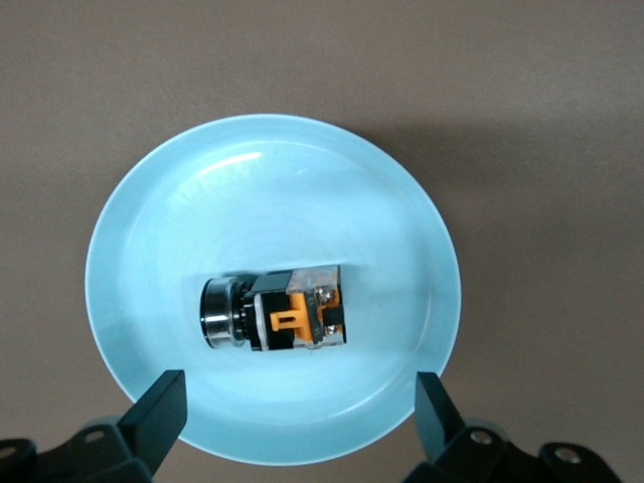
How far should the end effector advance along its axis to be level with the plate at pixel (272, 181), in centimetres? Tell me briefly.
3.5 cm ahead.
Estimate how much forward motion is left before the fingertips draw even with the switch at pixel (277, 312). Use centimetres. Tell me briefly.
Something like 1.4 cm.
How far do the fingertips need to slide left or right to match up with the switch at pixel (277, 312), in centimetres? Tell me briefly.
Estimate: 1.1 cm to the left.
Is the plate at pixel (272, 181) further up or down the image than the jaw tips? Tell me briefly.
In the image, the plate at pixel (272, 181) appears further up.
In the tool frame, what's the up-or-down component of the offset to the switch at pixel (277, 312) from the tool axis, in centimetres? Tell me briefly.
About 3.1 cm up.
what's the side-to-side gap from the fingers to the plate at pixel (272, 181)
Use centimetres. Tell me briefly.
1.6 cm to the left, roughly.
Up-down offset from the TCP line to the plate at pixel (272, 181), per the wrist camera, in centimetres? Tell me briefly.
9.1 cm up in the wrist view.
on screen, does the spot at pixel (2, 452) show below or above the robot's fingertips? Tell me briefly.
The spot at pixel (2, 452) appears below the robot's fingertips in the photo.
